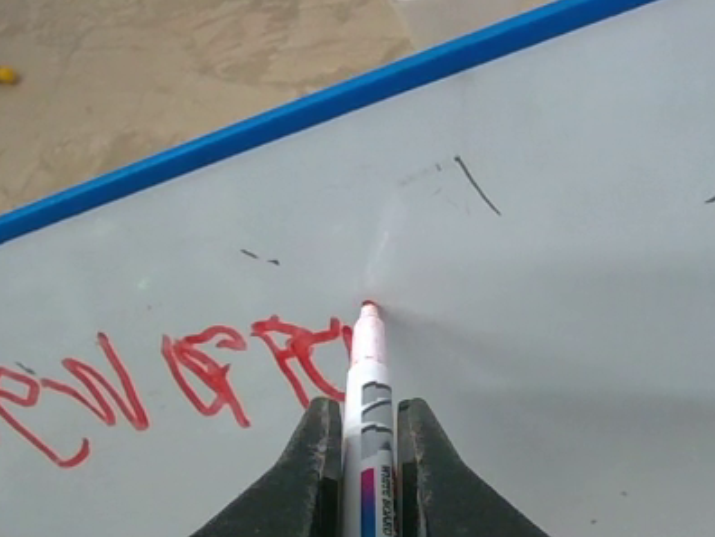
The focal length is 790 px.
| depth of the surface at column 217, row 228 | 0.199 m |
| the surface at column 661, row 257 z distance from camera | 0.188 m |
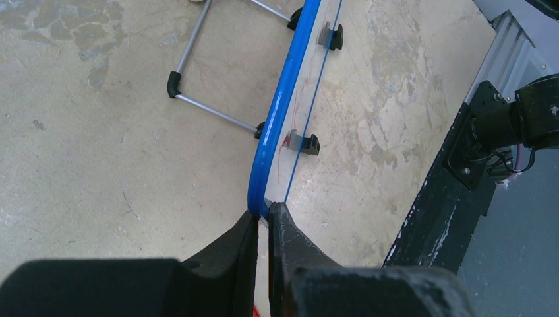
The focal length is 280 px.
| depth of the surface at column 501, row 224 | 0.448 m |
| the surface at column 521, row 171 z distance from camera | 0.454 m |
